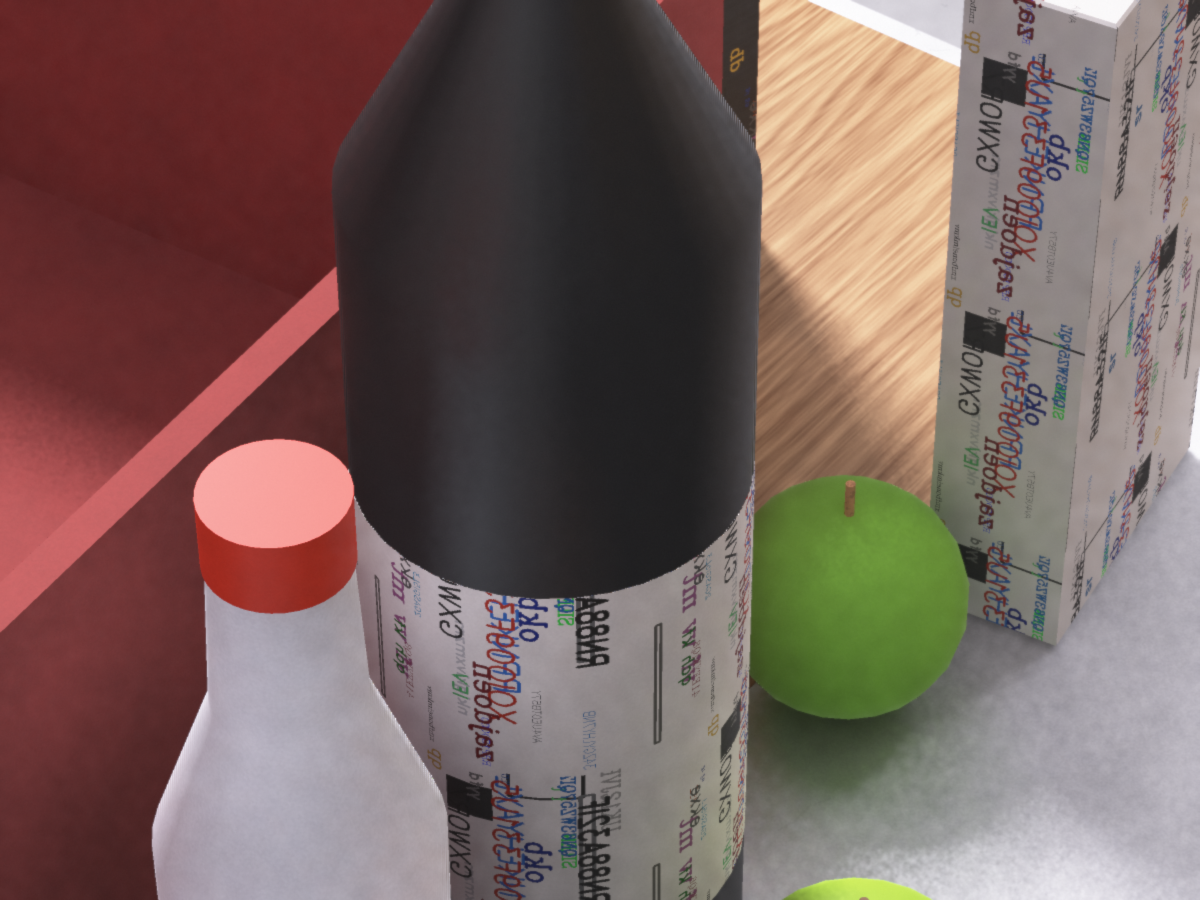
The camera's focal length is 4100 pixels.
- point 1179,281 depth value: 1053 mm
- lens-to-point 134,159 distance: 1169 mm
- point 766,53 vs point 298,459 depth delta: 479 mm
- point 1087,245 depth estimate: 975 mm
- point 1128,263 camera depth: 1004 mm
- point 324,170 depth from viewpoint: 1126 mm
